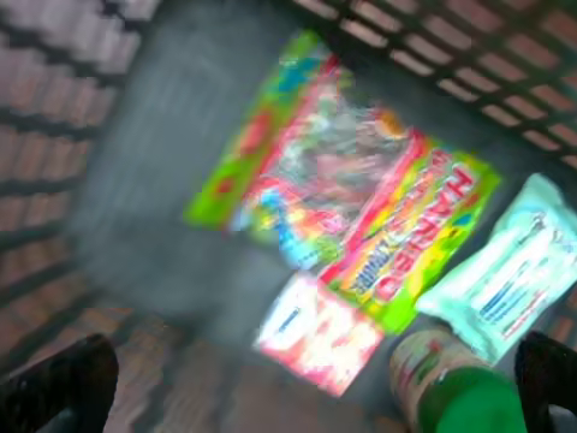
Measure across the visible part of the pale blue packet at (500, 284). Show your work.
Physical size: about 12.0 cm
Opposite edges: (455, 330), (573, 212)
Size in the image = sqrt((573 - 455)^2 + (330 - 212)^2) = 167 px
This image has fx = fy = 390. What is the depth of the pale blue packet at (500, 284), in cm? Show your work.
Distance = focal length * physical size / size in the image = 390 * 12.0 / 167 = 28.0 cm
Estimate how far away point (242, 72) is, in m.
0.261
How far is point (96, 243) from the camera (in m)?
0.259
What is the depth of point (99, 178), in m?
0.254
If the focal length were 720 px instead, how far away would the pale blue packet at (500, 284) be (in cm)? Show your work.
Distance = focal length * physical size / size in the image = 720 * 12.0 / 167 = 51.7 cm
